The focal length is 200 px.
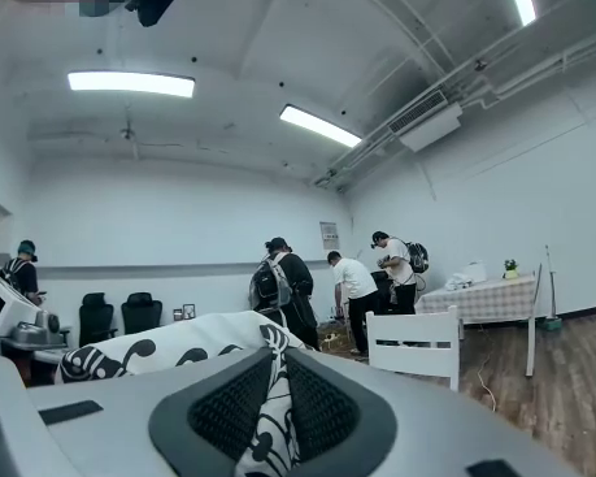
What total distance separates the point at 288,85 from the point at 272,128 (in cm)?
73.0

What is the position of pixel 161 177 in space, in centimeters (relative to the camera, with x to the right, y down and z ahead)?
(-200.2, -93.5, 244.3)

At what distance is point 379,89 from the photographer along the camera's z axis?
7.947 feet

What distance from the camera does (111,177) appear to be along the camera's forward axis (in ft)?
6.584

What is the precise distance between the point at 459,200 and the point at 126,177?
16.281ft

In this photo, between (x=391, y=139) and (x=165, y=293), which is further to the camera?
(x=391, y=139)

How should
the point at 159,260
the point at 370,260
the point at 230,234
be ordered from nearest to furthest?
the point at 159,260, the point at 230,234, the point at 370,260

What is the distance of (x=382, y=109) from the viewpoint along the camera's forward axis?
2.810 metres

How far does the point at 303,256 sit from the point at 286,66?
9.365 ft

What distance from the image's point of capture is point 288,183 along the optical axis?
3.752m

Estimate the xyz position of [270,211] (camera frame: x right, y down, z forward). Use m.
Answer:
(-0.469, -0.476, 3.338)

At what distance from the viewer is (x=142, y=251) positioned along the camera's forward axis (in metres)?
2.074

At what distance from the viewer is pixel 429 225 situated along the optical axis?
9.894 ft

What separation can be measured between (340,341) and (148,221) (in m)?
3.503

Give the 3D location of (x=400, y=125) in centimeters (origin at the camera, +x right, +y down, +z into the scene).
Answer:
(151.9, -165.4, 251.1)

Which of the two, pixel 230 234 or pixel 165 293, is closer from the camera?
pixel 165 293

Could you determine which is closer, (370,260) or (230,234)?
(230,234)

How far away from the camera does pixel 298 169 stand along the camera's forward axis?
3664mm

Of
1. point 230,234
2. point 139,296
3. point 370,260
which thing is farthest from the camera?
point 370,260

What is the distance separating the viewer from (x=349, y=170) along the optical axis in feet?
13.057

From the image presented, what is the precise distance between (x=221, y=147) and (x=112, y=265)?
2.286 meters

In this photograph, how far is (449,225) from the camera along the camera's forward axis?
2.713 m

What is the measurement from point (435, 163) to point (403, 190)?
0.751 metres
